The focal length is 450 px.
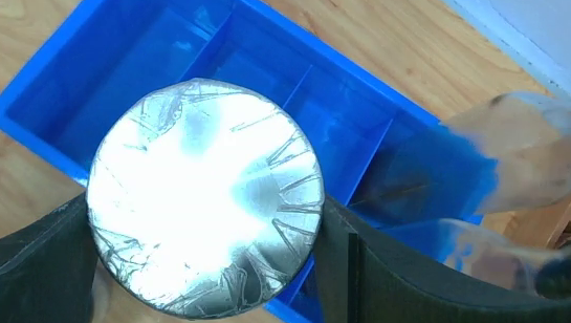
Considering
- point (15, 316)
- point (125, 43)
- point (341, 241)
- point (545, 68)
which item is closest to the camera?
point (15, 316)

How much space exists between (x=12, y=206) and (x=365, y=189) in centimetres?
30.2

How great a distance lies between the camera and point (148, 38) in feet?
1.352

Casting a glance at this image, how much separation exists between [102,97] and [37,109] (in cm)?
7.1

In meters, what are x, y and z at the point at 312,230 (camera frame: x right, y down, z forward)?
(0.007, 0.019, 0.129)

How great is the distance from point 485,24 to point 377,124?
22.1 cm

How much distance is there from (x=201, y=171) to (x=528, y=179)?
0.198m

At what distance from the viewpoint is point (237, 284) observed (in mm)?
124

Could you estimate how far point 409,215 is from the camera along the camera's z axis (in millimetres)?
378

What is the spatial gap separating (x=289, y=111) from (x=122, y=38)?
170mm

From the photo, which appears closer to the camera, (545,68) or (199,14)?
(199,14)

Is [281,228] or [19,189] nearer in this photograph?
[281,228]

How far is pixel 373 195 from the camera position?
394 mm

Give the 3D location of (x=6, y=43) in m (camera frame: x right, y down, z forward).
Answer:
(-0.255, -0.108, 0.377)

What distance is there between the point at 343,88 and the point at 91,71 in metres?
0.220

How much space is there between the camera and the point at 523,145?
24.8 cm

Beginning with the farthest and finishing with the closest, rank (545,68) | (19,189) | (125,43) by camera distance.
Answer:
(545,68), (125,43), (19,189)

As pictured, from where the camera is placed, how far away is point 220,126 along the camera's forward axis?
12.6cm

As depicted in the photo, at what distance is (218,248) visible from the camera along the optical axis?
4.88 inches

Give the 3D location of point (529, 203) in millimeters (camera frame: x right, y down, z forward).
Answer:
(135, 23, 273)

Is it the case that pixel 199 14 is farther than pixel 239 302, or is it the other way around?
pixel 199 14

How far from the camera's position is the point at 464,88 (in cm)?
49.9

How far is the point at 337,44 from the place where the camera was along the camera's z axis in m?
0.470
